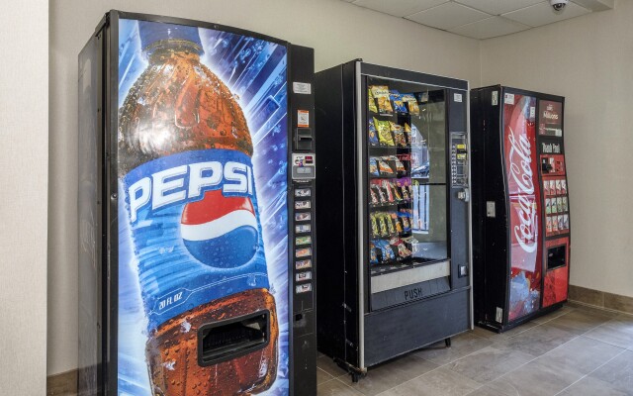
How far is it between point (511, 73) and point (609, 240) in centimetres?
180

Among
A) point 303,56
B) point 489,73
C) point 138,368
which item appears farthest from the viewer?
point 489,73

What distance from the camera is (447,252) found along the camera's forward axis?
3.04 meters

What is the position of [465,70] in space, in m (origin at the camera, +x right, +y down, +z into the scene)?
(1.51, -1.29, 4.50)

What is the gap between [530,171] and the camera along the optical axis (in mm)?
3496

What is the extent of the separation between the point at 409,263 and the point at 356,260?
495mm

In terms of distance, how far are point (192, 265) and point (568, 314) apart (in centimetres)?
338

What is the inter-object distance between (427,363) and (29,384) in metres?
2.19

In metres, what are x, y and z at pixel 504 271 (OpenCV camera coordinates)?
(1.42, 0.56, 3.34)

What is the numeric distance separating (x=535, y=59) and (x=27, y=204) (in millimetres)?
4286

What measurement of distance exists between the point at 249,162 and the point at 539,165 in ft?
8.65

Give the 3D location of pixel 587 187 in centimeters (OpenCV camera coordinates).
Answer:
(240, -9, 393)

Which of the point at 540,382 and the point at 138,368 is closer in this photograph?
the point at 138,368

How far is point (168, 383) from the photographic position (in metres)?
1.74

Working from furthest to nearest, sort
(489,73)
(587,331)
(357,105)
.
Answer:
(489,73)
(587,331)
(357,105)

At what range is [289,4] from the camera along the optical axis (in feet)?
10.3

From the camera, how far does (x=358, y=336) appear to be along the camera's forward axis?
2.58 metres

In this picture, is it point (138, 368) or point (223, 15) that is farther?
point (223, 15)

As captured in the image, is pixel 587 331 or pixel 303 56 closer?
pixel 303 56

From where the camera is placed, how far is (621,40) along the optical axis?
361 centimetres

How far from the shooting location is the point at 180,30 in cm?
173

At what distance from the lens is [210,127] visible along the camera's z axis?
5.90 feet

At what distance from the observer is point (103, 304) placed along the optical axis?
170cm
